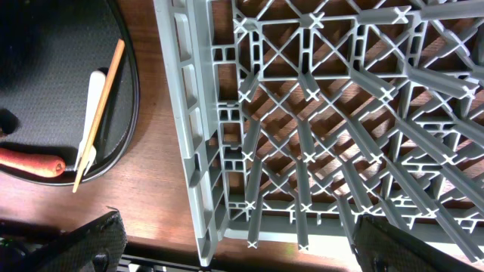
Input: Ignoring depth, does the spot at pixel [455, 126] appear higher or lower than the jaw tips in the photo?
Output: Higher.
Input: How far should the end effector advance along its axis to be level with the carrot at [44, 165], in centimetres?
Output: Approx. 23.1 centimetres.
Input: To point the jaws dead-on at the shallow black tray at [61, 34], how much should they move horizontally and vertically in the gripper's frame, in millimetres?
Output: Left: 216 millimetres, then up: 61 millimetres.
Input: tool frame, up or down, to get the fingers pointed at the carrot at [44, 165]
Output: Down.
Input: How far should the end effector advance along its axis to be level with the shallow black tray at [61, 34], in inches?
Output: Approx. 9.6 inches.
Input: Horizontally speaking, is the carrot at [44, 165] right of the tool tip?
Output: No.
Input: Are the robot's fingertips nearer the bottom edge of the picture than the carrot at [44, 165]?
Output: Yes.
